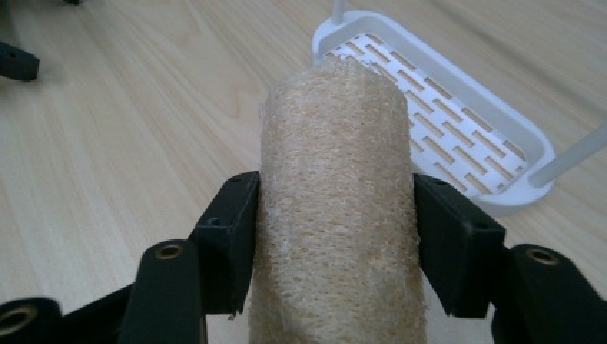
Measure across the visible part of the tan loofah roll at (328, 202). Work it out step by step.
Actual size ≈ 4.0 cm
Opposite edges: (261, 202), (413, 202)
Size in pixels = 413 - 261 = 152 px
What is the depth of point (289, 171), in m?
0.074
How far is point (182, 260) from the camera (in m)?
0.061
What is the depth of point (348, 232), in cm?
6.6
